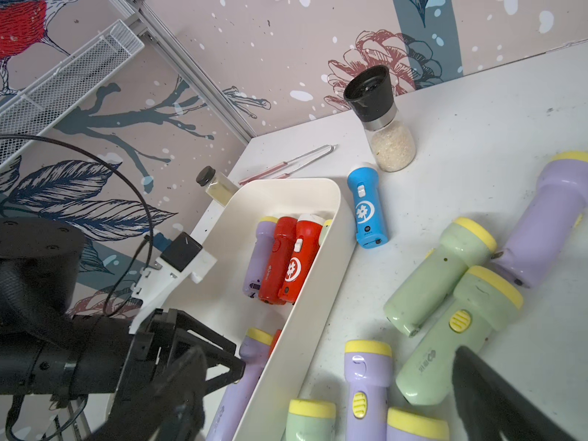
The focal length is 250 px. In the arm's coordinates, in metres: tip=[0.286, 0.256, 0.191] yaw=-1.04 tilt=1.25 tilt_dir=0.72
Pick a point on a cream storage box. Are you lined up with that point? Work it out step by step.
Cream storage box: pixel (315, 267)
Spot straight below the gripper: (432, 414)
Error right in the image ≈ -0.075 m
Error up in the image ≈ 0.115 m
Image right, in the arm's axes = (cos(yaw), sin(yaw)) = (cos(-1.04), sin(-1.04)) = (0.506, -0.862)
Image up, in the arm's axes = (-sin(yaw), cos(yaw)) = (0.862, 0.506)
Move = error right × image right + error up × image up = -0.075 × (0.506, -0.862) + 0.115 × (0.862, 0.506) = (0.061, 0.123) m
Goal = tip + move = (0.286, 0.256) + (0.061, 0.123) = (0.347, 0.379) m
Length of the move = √(0.061² + 0.123²) = 0.137 m
Lined up (within 0.02 m)? 0.137 ≥ 0.02, so no
